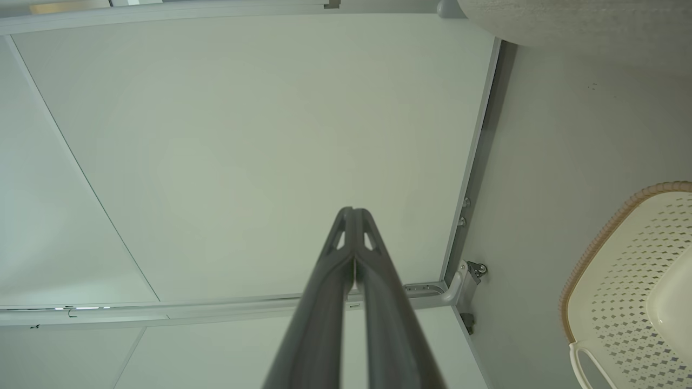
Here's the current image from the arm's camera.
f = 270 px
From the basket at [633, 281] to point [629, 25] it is 412 mm.
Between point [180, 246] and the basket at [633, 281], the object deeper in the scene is point [180, 246].
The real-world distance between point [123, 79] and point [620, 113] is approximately 1072 mm.
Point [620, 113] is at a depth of 437 mm.
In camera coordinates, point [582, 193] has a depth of 525 mm.
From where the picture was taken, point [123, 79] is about 649 mm away.
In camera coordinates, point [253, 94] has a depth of 694 mm.
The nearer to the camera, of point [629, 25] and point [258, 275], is point [629, 25].
